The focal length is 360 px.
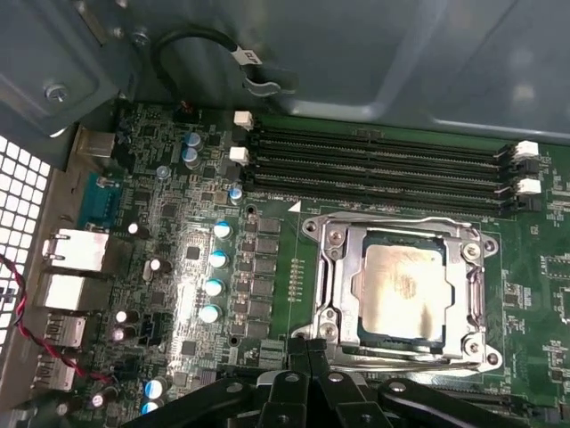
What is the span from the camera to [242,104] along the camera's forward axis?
0.196 metres

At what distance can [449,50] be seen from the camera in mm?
141

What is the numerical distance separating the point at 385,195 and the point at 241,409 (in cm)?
12.5

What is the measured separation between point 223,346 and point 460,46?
167mm

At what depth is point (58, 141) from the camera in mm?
154

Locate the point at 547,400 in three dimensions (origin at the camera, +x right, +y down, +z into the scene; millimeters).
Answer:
(127, 88, 168)

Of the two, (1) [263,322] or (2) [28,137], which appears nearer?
(2) [28,137]

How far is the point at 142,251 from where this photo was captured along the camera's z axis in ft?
0.592

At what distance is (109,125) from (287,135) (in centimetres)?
9.7

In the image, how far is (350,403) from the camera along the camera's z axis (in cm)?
9.6

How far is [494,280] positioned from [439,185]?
56 mm

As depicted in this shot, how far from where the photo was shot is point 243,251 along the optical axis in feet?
0.594

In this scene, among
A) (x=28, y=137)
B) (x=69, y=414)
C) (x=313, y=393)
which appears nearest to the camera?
(x=313, y=393)

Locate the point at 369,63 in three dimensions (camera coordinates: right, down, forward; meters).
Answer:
(0.039, -0.069, 0.158)

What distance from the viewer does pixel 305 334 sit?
0.172 m

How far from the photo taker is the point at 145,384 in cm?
16.6

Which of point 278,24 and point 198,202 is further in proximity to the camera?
point 198,202
